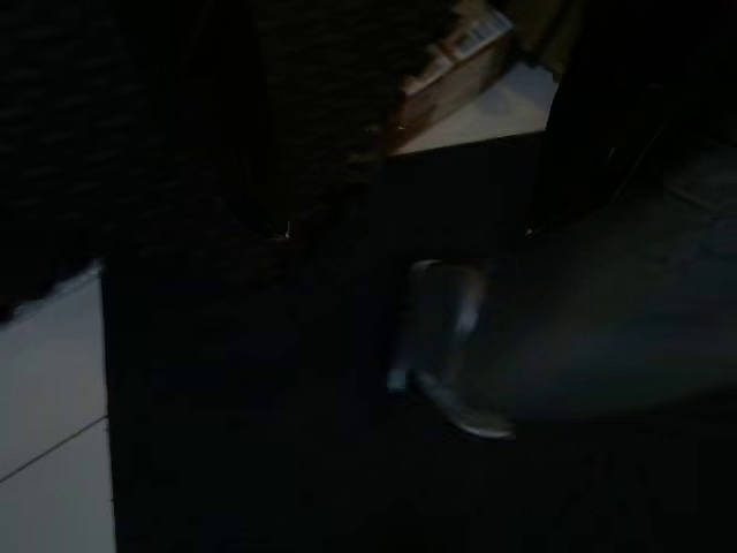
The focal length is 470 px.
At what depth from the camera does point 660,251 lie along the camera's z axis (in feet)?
0.404

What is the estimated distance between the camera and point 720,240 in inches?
4.31

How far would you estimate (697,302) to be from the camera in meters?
0.129

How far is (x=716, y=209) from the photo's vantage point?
109 mm
